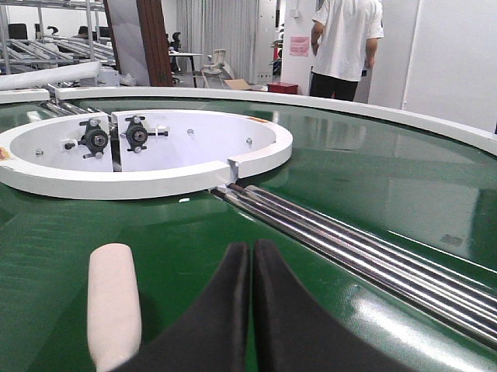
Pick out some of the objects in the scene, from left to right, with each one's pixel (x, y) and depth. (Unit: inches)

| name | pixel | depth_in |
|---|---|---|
| white roll | [87, 70] | 71.2 |
| white curved rail | [202, 150] | 45.0 |
| metal rod | [481, 323] | 14.6 |
| white curved rail | [484, 140] | 38.6 |

